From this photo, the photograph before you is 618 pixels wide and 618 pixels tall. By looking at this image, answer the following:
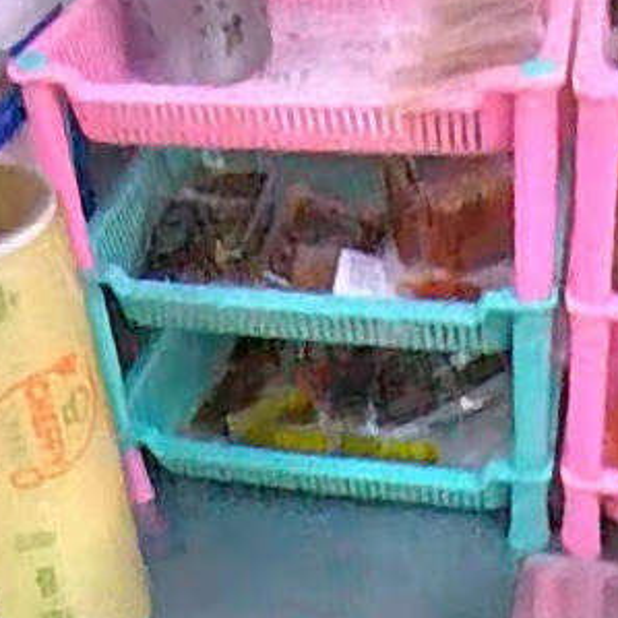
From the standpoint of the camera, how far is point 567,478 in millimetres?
713

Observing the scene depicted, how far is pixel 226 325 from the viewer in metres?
0.716

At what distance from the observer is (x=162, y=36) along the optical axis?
699 millimetres

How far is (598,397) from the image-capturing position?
2.215ft

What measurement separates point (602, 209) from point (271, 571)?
323mm

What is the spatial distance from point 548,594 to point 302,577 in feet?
0.612

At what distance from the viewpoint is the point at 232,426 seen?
84.8 cm

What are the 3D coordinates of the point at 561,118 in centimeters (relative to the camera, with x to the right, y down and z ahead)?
(12.8, -9.6, 58.3)

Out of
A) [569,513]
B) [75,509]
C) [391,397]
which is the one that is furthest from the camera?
[391,397]

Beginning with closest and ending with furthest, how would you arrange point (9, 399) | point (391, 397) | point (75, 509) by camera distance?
point (9, 399) → point (75, 509) → point (391, 397)

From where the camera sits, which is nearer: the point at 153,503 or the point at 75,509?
the point at 75,509

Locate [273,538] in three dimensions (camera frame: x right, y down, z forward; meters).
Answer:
(-0.023, 0.150, 0.773)

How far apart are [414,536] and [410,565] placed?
0.79 inches

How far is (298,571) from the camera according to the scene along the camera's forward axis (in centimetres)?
75.8

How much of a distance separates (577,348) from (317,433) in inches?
8.68

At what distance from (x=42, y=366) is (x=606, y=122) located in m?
0.305

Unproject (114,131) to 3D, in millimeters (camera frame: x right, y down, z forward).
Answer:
(-111, -101, 655)

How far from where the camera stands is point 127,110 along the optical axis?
0.634 m

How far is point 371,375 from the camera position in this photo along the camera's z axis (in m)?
0.813

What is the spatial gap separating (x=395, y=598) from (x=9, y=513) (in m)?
0.251

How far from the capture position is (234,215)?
0.799 metres

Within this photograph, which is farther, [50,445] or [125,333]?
[125,333]

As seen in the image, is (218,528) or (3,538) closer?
(3,538)
